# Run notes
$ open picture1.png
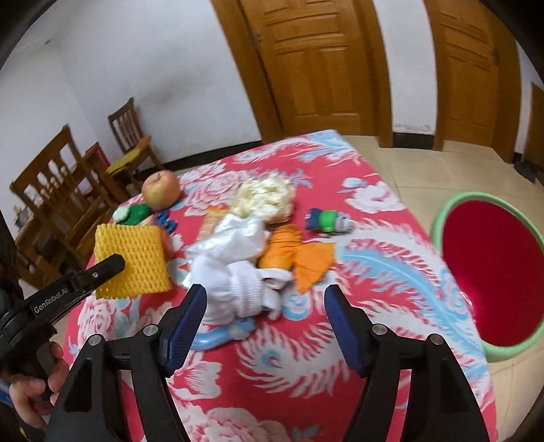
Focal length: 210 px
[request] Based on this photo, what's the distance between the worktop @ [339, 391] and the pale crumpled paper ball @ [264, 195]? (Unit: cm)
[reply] 19.1 centimeters
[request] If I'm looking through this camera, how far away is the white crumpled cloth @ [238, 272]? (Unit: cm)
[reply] 13.8 centimeters
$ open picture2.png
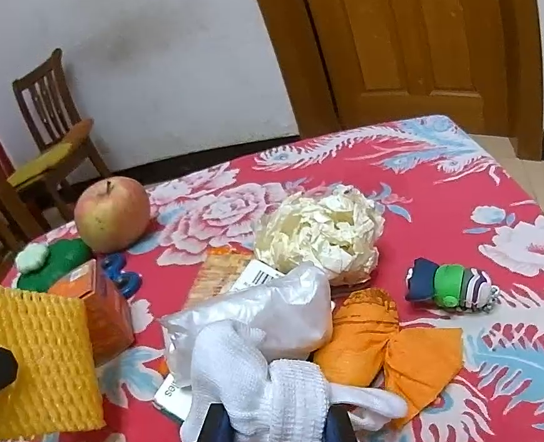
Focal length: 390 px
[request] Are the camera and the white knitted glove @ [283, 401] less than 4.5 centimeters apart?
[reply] No
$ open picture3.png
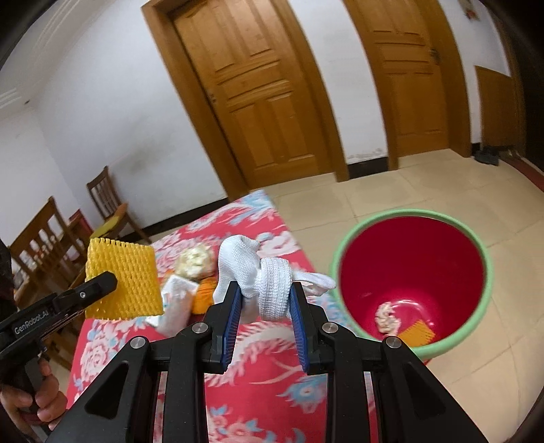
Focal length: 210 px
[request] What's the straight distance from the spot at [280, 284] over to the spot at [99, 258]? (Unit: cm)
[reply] 16.7 centimeters
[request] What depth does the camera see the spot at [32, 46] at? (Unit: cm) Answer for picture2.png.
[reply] 164.7 centimeters
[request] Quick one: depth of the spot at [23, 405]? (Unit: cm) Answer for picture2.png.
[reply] 14.1 centimeters
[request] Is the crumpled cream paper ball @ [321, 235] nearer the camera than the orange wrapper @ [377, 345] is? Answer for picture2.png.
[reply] No
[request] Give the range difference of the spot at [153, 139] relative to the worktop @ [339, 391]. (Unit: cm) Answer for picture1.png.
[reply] 157.3 centimeters
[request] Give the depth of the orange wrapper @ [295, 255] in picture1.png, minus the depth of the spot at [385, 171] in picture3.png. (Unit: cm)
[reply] -123.5 centimeters
